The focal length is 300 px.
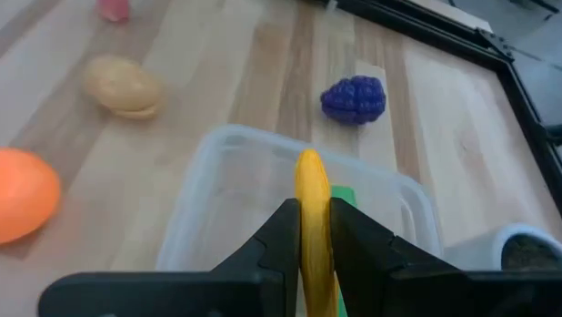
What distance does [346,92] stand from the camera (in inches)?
11.10

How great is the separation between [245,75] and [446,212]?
246 mm

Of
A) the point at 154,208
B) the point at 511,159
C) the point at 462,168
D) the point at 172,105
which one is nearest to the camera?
the point at 154,208

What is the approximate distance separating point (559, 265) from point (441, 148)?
177 millimetres

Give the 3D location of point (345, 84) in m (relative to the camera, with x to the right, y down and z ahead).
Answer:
(0.062, -0.072, 0.285)

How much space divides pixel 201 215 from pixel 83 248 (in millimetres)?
73

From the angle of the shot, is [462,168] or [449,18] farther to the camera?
[449,18]

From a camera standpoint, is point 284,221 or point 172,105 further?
point 172,105

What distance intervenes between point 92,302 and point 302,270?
0.067 meters

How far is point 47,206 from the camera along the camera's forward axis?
164 millimetres

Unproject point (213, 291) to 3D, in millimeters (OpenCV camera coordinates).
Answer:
(-8, 16, 35)

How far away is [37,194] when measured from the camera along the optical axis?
157 mm

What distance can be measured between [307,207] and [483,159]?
0.350 metres

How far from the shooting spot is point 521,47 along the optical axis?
9.598ft

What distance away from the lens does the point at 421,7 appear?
48.8 centimetres

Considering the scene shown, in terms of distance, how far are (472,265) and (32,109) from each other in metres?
0.333

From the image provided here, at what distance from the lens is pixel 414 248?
6.7 cm

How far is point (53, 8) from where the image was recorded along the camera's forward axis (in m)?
0.271

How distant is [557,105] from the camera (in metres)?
2.519

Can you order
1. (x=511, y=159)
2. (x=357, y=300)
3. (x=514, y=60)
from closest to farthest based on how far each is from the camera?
(x=357, y=300)
(x=511, y=159)
(x=514, y=60)

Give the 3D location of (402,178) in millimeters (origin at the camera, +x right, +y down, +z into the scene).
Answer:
(92, 16, 223)

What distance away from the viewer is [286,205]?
0.322 ft

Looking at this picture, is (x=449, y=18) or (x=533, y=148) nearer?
(x=533, y=148)
